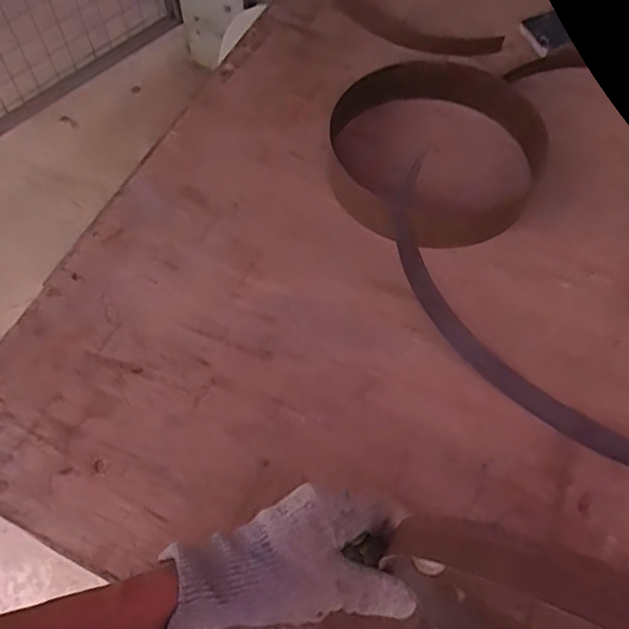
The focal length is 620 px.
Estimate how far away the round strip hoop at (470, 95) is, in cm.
65.2
